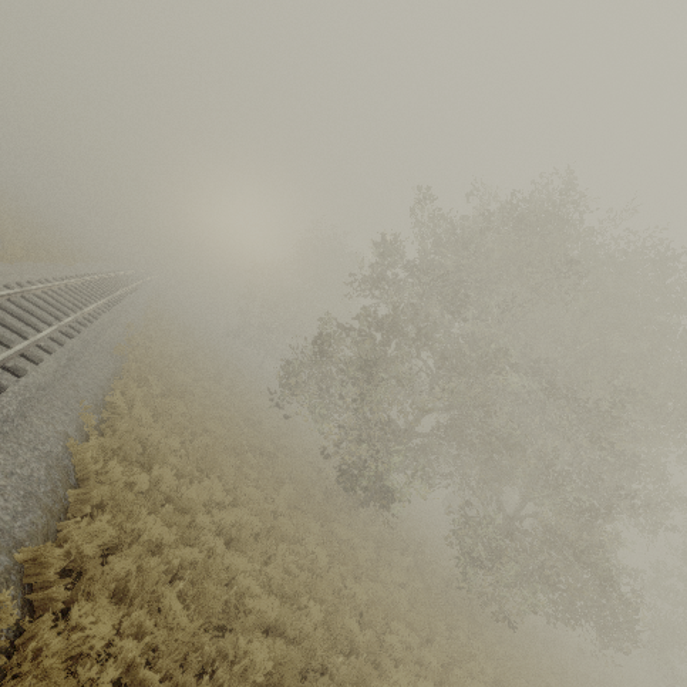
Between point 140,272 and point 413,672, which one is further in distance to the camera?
point 140,272

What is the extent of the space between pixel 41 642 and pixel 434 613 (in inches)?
465

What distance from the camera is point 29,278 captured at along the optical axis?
16.8 meters

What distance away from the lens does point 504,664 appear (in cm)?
1388

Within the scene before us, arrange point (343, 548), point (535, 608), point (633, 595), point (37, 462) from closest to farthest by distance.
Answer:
point (37, 462) → point (343, 548) → point (535, 608) → point (633, 595)

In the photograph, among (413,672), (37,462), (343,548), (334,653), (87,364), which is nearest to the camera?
(37,462)

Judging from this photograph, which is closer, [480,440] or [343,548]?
[343,548]

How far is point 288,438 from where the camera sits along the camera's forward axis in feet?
79.4

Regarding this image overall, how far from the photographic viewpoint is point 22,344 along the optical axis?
9.90 metres

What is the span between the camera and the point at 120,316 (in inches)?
902

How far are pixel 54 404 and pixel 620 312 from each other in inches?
802

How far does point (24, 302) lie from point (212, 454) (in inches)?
290

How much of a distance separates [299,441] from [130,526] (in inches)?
689

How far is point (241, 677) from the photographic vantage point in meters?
6.62

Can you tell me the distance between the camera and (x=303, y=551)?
12.3 metres

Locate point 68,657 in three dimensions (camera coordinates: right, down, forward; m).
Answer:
(-3.05, 3.48, 5.29)

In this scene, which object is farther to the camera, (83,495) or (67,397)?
(67,397)

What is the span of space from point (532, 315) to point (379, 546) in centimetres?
1263

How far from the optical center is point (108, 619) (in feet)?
18.0

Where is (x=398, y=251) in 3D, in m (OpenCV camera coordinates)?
(2.44, -4.10, 19.74)

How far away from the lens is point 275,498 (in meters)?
14.5

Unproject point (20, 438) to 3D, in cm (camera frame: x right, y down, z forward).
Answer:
(-523, 152, 750)

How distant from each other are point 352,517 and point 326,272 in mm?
31130
